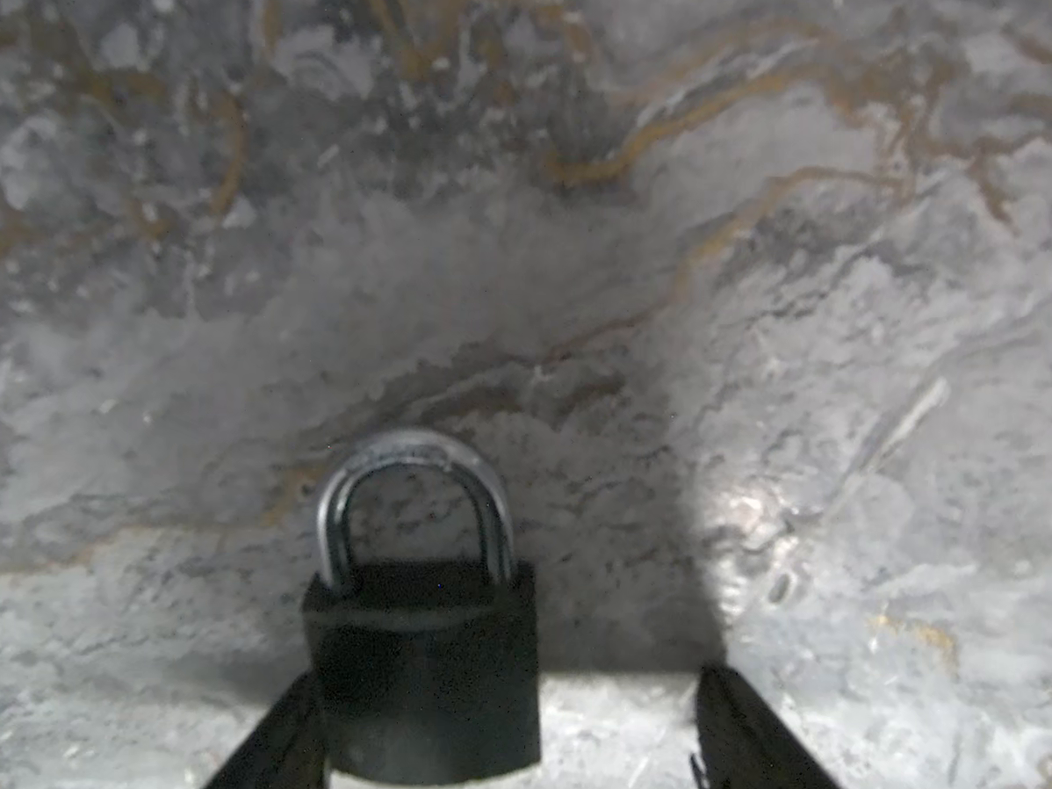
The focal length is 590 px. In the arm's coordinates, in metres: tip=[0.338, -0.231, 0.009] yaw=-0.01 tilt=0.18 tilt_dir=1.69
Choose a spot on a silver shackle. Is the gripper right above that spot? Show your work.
Silver shackle: pixel (409, 446)
Going straight down, the gripper lands at: (516, 715)
Gap right in the picture ~ -0.014 m
Gap up in the picture ~ 0.044 m
Picture right, in the arm's axes = (cos(yaw), sin(yaw)) = (cos(-0.01), sin(-0.01)) = (1.000, -0.010)
Picture up, in the arm's axes = (-sin(yaw), cos(yaw)) = (0.010, 1.000)
Move = gap right * picture right + gap up * picture up = -0.014 * (1.000, -0.010) + 0.044 * (0.010, 1.000) = (-0.014, 0.044) m
New position = tip + move = (0.338, -0.231) + (-0.014, 0.044) = (0.324, -0.187) m
Length of the move = sqrt((-0.014)**2 + 0.044**2) = 0.046 m
Lined up (within 0.02 m)? 0.046 >= 0.02, so no
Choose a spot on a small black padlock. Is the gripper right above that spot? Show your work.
Small black padlock: pixel (421, 633)
Going straight down, the gripper lands at: (516, 715)
Gap right in the picture ~ -0.012 m
Gap up in the picture ~ 0.023 m
Picture right, in the arm's axes = (cos(yaw), sin(yaw)) = (cos(-0.01), sin(-0.01)) = (1.000, -0.010)
Picture up, in the arm's axes = (-sin(yaw), cos(yaw)) = (0.010, 1.000)
Move = gap right * picture right + gap up * picture up = -0.012 * (1.000, -0.010) + 0.023 * (0.010, 1.000) = (-0.012, 0.023) m
New position = tip + move = (0.338, -0.231) + (-0.012, 0.023) = (0.326, -0.208) m
Length of the move = sqrt((-0.012)**2 + 0.023**2) = 0.026 m
Lined up (within 0.02 m)? 0.026 >= 0.02, so no
